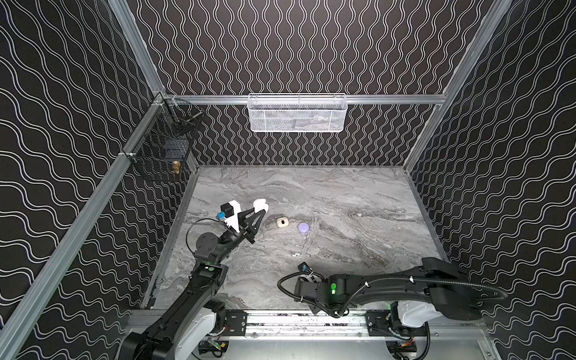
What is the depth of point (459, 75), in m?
0.851
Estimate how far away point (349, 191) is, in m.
1.125
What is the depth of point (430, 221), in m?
1.071
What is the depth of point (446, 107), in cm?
95.5
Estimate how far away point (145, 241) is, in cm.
86.4
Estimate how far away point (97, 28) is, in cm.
63.4
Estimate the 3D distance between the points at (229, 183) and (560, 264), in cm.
115.8
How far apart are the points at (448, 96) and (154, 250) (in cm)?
137.0
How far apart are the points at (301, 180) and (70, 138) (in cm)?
86.7
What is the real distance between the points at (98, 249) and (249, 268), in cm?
47.9
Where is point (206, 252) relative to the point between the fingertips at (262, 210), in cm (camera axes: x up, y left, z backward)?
-9.4, 12.5, 15.2
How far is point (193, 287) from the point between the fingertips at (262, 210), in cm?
28.8
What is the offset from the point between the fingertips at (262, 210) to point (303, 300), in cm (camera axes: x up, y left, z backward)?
-23.2, -12.4, 11.9
